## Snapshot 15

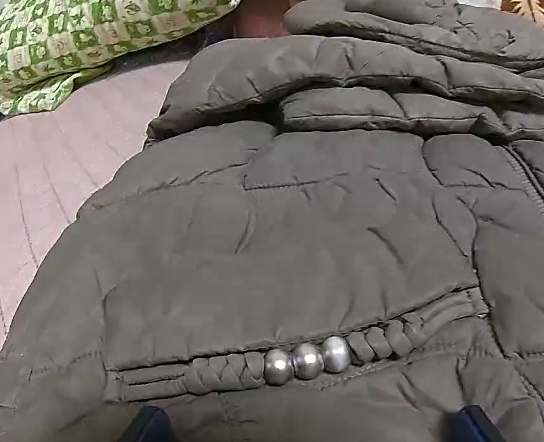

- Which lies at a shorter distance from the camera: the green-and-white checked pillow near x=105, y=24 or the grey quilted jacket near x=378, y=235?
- the grey quilted jacket
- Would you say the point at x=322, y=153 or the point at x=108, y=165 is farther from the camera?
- the point at x=108, y=165
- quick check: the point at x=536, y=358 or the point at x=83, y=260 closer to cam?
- the point at x=536, y=358
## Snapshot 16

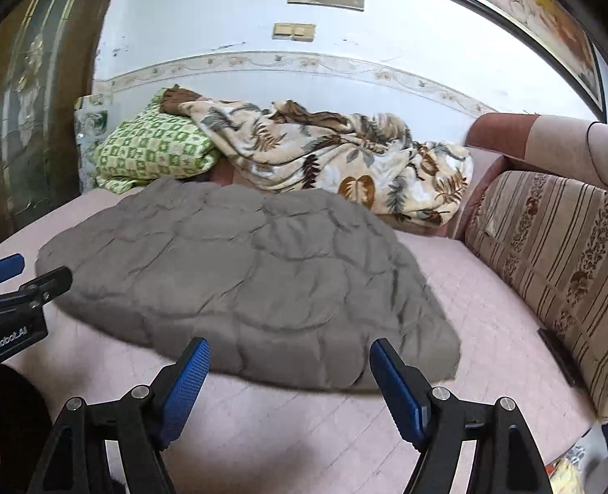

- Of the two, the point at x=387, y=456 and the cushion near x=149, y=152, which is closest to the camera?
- the point at x=387, y=456
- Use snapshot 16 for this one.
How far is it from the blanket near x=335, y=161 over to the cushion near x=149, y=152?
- 576 mm
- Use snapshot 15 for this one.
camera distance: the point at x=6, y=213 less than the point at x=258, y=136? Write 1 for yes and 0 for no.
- 0
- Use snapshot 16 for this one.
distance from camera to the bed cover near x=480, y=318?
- 360 mm
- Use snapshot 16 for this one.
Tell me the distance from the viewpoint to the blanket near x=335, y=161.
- 727 mm
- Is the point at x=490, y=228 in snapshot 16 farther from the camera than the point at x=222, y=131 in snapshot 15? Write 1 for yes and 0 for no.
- 1
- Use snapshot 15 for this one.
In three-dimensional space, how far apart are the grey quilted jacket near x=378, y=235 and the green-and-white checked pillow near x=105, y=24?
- 559 mm
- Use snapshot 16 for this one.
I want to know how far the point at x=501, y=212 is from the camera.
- 586 mm
